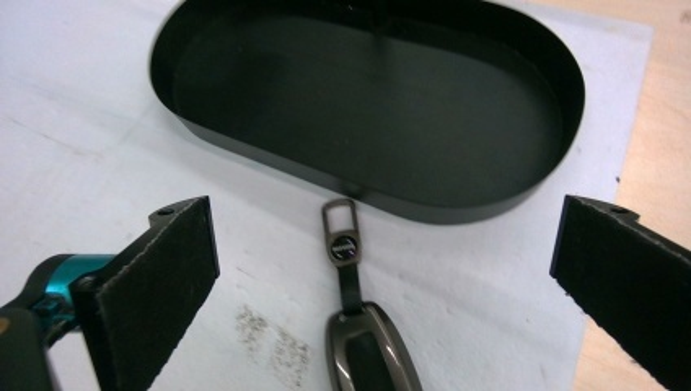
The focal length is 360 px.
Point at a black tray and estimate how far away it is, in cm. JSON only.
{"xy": [406, 101], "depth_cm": 24.6}
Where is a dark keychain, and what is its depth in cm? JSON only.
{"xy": [367, 357], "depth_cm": 17.3}
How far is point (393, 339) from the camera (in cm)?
17.6
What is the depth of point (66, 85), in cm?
30.2
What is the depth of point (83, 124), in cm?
28.1
